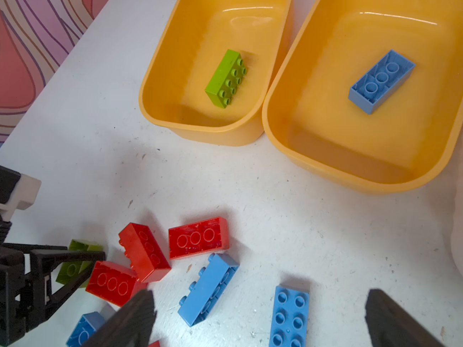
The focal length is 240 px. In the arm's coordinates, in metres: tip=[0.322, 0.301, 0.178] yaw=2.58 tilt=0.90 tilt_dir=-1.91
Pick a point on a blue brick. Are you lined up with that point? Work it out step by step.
Blue brick: at (290, 307)
Spot straight below the gripper: (298, 284)
Error right in the image: about -0.007 m
Error up in the image: about -0.017 m
Image right, in the arm's axes = (cos(yaw), sin(yaw)) = (cos(2.58), sin(2.58)) = (-0.846, 0.533)
Image up, in the arm's axes = (-sin(yaw), cos(yaw)) = (-0.533, -0.846)
Move = error right * image right + error up * image up = -0.007 * (-0.846, 0.533) + (-0.017) * (-0.533, -0.846) = (0.015, 0.011) m
New position = tip + move = (0.322, 0.301) + (0.015, 0.011) = (0.337, 0.312) m
Distance to move = sqrt(0.015^2 + 0.011^2) = 0.019 m
Lined up (within 0.02 m)? 0.019 < 0.02, so yes
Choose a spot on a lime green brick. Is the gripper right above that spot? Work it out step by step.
Lime green brick: at (221, 89)
Spot straight below the gripper: (298, 284)
Error right in the image: about -0.077 m
Error up in the image: about 0.211 m
Image right, in the arm's axes = (cos(yaw), sin(yaw)) = (cos(2.58), sin(2.58)) = (-0.846, 0.533)
Image up, in the arm's axes = (-sin(yaw), cos(yaw)) = (-0.533, -0.846)
Move = error right * image right + error up * image up = -0.077 * (-0.846, 0.533) + 0.211 * (-0.533, -0.846) = (-0.047, -0.220) m
New position = tip + move = (0.322, 0.301) + (-0.047, -0.220) = (0.275, 0.081) m
Distance to move = sqrt((-0.047)^2 + (-0.220)^2) = 0.225 m
Lined up (within 0.02 m)? 0.225 >= 0.02, so no
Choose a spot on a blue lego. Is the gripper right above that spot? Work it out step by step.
Blue lego: at (375, 86)
Spot straight below the gripper: (298, 284)
Error right in the image: about 0.099 m
Error up in the image: about 0.182 m
Image right, in the arm's axes = (cos(yaw), sin(yaw)) = (cos(2.58), sin(2.58)) = (-0.846, 0.533)
Image up, in the arm's axes = (-sin(yaw), cos(yaw)) = (-0.533, -0.846)
Move = error right * image right + error up * image up = 0.099 * (-0.846, 0.533) + 0.182 * (-0.533, -0.846) = (-0.181, -0.101) m
New position = tip + move = (0.322, 0.301) + (-0.181, -0.101) = (0.141, 0.200) m
Distance to move = sqrt((-0.181)^2 + (-0.101)^2) = 0.207 m
Lined up (within 0.02 m)? 0.207 >= 0.02, so no
